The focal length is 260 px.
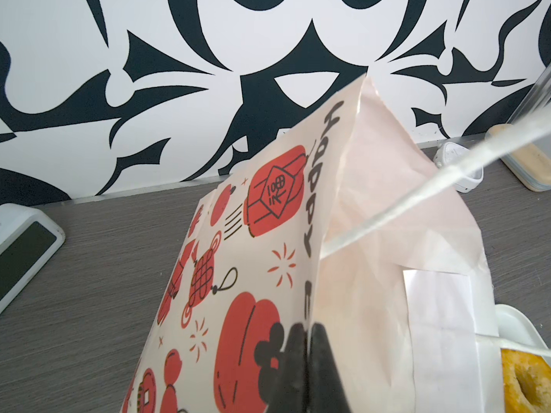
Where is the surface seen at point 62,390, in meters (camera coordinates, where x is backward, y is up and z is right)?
(-0.336, -0.195, -0.240)

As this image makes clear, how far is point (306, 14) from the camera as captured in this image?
367 mm

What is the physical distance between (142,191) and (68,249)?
0.465ft

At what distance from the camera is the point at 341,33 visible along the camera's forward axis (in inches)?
15.53

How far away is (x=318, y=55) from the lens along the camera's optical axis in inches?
16.29

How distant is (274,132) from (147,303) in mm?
336

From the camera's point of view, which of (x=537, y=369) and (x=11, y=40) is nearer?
(x=537, y=369)

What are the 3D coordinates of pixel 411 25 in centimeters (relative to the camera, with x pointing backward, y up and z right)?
(-40.6, 28.9, 23.2)

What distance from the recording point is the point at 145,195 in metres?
0.49

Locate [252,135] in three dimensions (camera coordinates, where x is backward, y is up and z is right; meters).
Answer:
(-0.499, 0.129, -0.041)

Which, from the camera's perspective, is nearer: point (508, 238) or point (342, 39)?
point (342, 39)

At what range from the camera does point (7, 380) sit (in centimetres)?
34.4

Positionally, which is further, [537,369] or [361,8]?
[361,8]

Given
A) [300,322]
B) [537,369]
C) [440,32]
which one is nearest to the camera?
[300,322]

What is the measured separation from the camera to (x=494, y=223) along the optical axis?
0.45m

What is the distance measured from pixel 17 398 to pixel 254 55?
1.610 feet

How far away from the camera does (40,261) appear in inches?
16.24

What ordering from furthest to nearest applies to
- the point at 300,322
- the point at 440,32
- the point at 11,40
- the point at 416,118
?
the point at 416,118
the point at 440,32
the point at 11,40
the point at 300,322

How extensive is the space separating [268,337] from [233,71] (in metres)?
0.40

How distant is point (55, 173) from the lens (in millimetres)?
477

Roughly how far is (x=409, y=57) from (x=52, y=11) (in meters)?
0.52

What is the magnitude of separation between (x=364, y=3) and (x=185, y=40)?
27.0 cm

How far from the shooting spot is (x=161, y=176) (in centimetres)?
52.5
